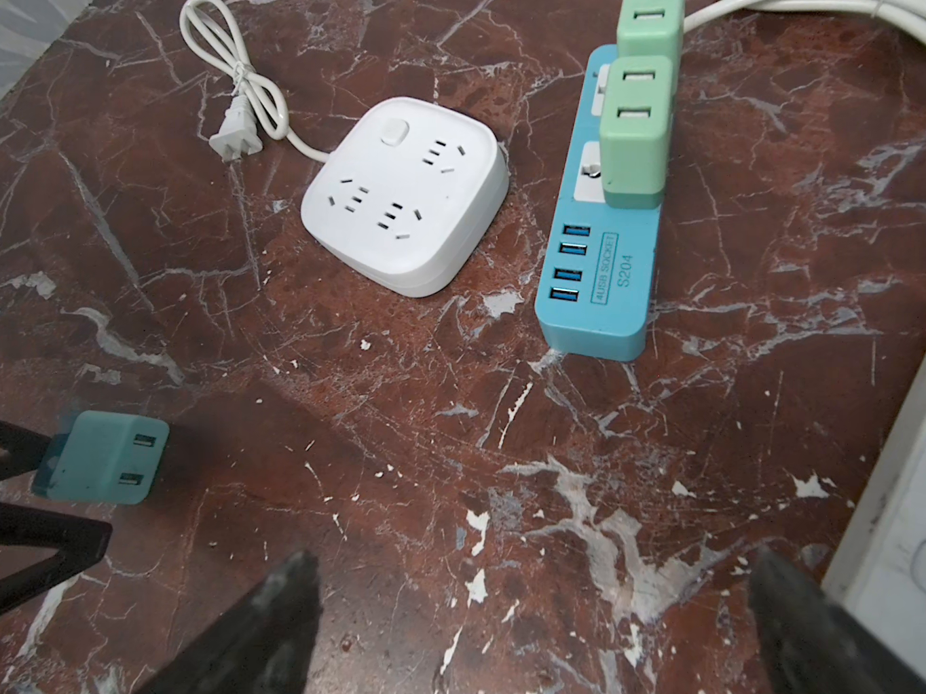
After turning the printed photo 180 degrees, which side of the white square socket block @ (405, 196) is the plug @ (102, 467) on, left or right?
Right
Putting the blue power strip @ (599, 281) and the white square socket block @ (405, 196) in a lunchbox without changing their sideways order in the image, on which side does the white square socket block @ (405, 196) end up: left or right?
Left
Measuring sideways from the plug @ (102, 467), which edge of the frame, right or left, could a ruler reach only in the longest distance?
Right
